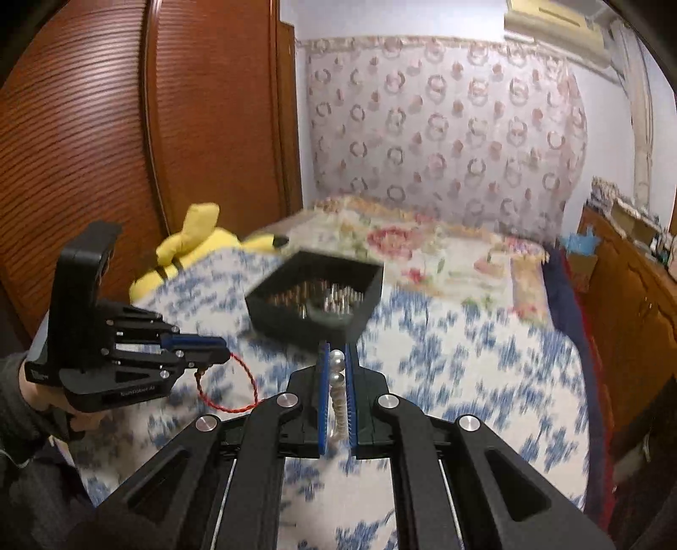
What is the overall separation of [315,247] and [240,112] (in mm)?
735

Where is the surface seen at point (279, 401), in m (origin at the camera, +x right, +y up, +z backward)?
(-0.019, -0.038, -0.078)

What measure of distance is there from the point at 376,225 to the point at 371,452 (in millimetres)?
1305

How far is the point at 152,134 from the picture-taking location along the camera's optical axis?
622 millimetres

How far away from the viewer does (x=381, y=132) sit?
1.81m

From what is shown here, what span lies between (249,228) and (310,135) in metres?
1.37

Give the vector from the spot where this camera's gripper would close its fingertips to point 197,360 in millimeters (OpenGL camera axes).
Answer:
(-112, -23, -51)

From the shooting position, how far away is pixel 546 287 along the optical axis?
32.12 inches

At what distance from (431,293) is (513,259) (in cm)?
53.7

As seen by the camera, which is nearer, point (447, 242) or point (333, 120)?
point (447, 242)

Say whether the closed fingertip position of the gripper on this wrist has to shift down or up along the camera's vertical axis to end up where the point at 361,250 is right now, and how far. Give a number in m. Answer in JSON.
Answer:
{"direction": "up", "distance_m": 0.180}

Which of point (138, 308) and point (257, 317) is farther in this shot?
point (257, 317)

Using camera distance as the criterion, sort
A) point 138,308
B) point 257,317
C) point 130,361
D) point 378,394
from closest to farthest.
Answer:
point 378,394 → point 130,361 → point 138,308 → point 257,317

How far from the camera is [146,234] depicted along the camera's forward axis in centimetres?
77.2

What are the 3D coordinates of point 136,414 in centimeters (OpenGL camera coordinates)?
(-22.7, -14.6, -20.2)

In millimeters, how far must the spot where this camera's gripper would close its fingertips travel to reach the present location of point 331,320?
176

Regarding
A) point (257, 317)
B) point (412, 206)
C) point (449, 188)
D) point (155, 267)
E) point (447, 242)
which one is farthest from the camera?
point (412, 206)

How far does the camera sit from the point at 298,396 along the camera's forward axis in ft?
0.27

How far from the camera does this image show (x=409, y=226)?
1279 millimetres

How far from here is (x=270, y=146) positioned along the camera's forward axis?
3.907 feet

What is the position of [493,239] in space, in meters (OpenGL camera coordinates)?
(0.797, 0.237, -1.149)

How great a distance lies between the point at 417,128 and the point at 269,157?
1195 millimetres

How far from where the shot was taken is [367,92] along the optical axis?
5.442 ft

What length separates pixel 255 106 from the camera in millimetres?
999

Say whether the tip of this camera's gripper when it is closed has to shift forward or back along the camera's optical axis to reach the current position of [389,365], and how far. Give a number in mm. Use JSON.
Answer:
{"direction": "forward", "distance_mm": 140}

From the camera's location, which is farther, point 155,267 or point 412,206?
point 412,206

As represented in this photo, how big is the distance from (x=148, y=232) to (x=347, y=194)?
1782 mm
